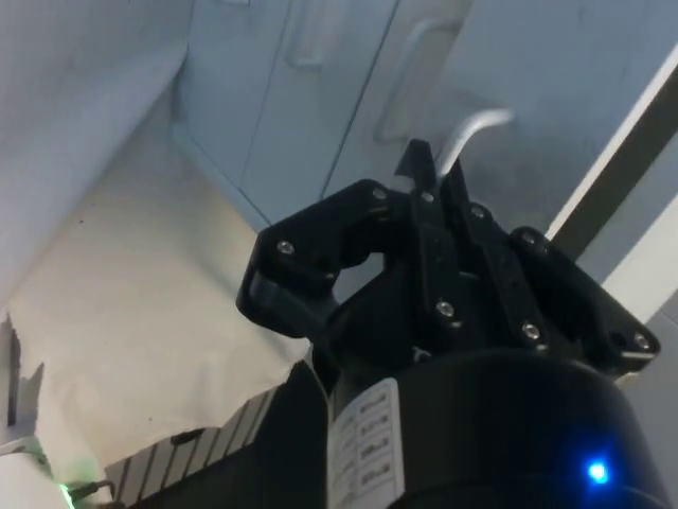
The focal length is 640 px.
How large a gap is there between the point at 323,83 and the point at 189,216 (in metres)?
0.269

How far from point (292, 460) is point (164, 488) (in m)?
0.224

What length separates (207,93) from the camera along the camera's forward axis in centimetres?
47.9

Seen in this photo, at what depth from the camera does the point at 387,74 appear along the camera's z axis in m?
0.348

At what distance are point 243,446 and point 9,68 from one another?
0.858 m

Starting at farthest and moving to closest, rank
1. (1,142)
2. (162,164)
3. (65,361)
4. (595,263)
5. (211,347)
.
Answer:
(211,347), (65,361), (162,164), (1,142), (595,263)

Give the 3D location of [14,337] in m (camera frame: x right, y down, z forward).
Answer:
(-0.286, 0.063, 0.570)

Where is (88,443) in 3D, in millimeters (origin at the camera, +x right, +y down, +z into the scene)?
(-279, 197, 719)

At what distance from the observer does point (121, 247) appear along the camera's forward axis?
584mm

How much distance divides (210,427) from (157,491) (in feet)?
0.472

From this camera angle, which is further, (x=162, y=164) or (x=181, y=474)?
(x=181, y=474)

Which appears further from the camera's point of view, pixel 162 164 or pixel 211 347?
pixel 211 347

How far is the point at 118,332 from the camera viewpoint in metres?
0.670

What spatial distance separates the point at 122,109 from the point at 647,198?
0.359 metres

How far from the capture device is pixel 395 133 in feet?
1.137

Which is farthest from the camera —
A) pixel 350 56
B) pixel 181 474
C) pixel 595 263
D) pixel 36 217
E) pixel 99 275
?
pixel 181 474

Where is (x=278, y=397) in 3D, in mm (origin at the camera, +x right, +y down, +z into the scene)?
(-106, 222, 1090)

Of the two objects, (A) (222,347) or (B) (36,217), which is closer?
(B) (36,217)

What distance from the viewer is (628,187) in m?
0.265

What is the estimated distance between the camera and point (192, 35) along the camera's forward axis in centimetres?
47.4

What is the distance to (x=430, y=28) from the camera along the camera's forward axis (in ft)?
1.016

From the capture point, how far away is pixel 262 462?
1143mm

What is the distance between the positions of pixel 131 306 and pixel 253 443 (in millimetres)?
573
